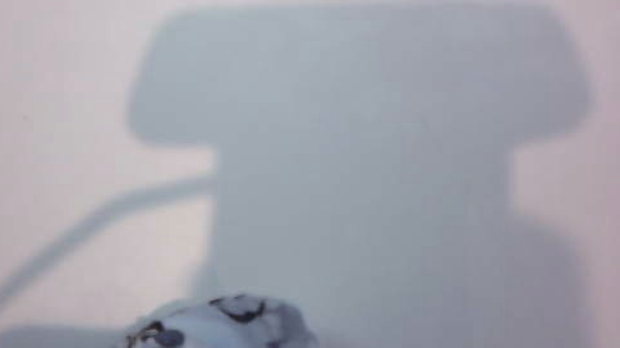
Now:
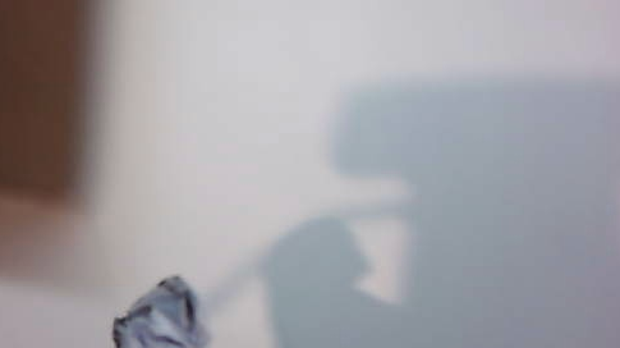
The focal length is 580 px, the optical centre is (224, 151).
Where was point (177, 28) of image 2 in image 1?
out of view
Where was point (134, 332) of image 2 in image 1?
moved
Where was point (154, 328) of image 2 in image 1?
moved
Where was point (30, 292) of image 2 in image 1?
out of view
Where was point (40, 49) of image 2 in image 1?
out of view
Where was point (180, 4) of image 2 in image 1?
out of view
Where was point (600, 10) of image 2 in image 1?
out of view
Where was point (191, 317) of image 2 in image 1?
on the gripper
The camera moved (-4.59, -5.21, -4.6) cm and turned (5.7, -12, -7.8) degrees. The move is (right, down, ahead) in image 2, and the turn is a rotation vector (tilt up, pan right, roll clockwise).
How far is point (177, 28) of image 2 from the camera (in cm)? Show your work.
Match in image 1: out of view, so can't triangulate
Depth by eye ≈ 20.5 cm
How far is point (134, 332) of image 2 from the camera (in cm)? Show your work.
Match in image 1: it moved, so can't triangulate
Depth by eye ≈ 9.7 cm
